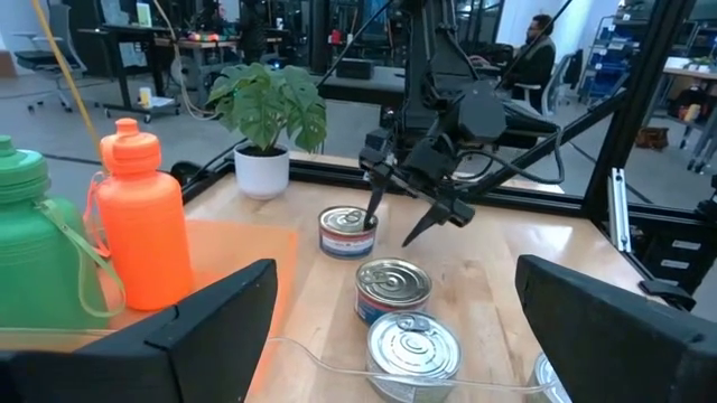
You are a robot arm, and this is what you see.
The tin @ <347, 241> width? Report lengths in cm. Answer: 7.6 cm
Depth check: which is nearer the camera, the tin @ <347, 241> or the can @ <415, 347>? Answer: The can
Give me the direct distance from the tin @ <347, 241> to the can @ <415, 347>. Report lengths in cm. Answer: 19.2 cm
